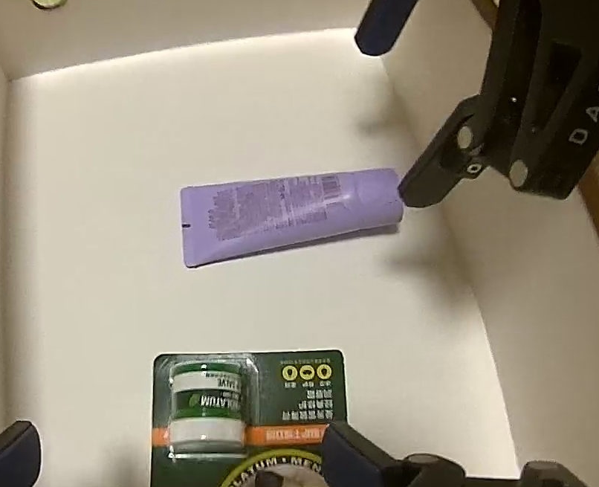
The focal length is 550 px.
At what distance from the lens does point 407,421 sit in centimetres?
24.8

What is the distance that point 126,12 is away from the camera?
29.6 cm

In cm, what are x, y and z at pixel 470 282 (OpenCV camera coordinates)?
(9.1, 1.8, 28.1)

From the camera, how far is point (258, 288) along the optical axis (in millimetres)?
268

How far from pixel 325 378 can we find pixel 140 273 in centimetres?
10.4

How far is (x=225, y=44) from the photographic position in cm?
33.6

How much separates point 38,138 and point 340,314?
0.651ft

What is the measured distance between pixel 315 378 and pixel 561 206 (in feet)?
0.436

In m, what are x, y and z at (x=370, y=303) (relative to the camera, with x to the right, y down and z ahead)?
(0.035, 0.029, 0.271)

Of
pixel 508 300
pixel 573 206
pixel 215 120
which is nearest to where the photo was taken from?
pixel 573 206

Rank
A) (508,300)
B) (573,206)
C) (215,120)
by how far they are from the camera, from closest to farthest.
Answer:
(573,206), (508,300), (215,120)

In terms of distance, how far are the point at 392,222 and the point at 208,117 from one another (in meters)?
0.120

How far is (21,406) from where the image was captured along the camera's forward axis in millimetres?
229

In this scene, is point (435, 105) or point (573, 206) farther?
point (435, 105)

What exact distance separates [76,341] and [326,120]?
18.3cm

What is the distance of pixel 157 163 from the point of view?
0.294 metres

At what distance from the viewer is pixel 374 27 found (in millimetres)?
231

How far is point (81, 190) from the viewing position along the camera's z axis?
0.927ft

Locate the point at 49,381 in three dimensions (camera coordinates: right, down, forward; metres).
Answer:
(-0.117, 0.065, 0.237)

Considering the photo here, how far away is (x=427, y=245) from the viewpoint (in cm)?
28.7

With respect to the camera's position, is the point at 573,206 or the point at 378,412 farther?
the point at 378,412

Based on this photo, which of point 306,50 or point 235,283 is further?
point 306,50

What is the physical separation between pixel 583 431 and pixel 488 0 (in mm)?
180
